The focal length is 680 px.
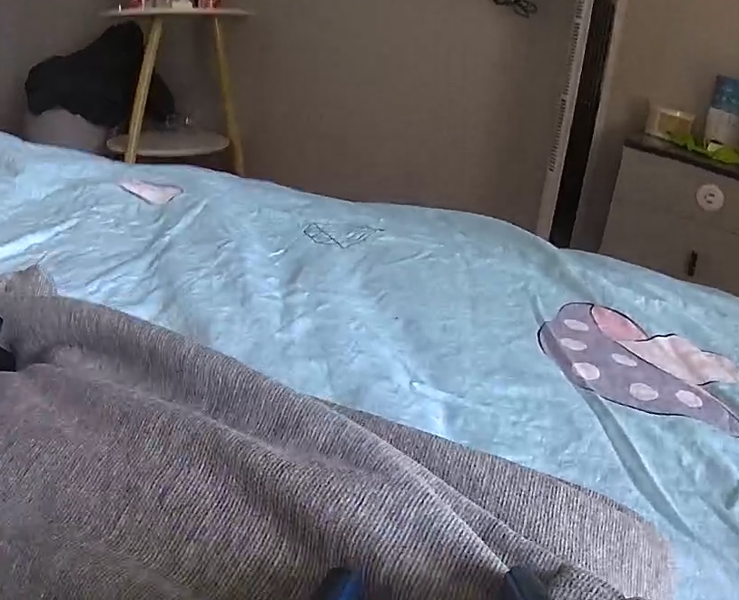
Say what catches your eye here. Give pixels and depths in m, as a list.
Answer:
- light blue bedsheet (510, 322): 0.411 m
- yellow-legged side table (173, 79): 2.089 m

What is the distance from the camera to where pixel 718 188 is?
1.210 metres

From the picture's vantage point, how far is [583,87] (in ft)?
4.676

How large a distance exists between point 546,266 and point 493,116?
137.8 cm

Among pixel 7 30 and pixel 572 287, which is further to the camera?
pixel 7 30

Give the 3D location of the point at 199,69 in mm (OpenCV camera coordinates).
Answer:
(-542, -748, 2043)

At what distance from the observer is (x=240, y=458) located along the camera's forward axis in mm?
169

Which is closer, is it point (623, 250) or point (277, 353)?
point (277, 353)

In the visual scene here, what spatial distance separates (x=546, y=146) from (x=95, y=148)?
1.281 m

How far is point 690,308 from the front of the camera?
46.1 centimetres

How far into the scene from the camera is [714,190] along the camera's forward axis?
121.5 centimetres

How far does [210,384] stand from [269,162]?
75.90 inches

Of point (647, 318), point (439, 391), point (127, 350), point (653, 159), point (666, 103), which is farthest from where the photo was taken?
point (666, 103)

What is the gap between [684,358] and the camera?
15.49 inches

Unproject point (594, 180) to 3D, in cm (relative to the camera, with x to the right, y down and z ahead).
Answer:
(50.4, -28.9, 149.2)

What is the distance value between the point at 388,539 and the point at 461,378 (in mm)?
208

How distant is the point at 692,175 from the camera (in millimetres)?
1228

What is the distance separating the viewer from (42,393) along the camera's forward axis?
0.670ft
